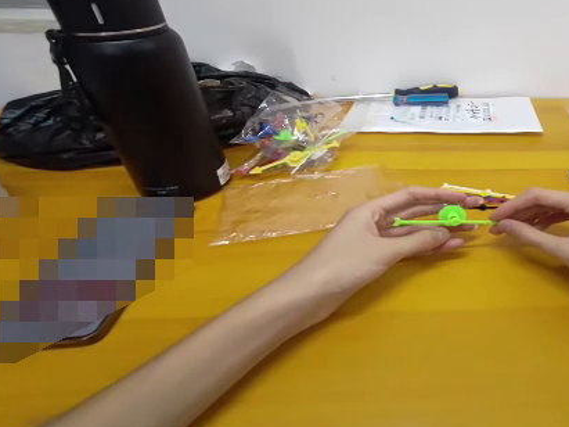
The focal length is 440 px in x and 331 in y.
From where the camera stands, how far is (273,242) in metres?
0.449

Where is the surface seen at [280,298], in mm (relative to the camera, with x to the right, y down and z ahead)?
(3, 67, 333)

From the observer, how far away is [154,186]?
0.511 meters

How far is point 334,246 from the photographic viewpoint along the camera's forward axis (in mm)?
351

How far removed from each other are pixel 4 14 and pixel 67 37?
20.74 inches

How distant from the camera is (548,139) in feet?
1.654

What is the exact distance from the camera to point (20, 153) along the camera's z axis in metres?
0.630

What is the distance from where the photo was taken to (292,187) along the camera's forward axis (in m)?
0.510

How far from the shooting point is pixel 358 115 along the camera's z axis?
0.622m

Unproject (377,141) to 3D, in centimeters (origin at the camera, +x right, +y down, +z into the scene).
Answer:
(10.6, -11.2, 56.8)

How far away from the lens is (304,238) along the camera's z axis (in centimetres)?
44.7

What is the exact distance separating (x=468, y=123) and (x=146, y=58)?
38.6 centimetres

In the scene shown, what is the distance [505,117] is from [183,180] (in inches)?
15.88

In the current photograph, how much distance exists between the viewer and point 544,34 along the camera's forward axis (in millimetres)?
511

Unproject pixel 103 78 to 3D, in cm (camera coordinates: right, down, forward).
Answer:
(-14.5, -14.8, 41.5)
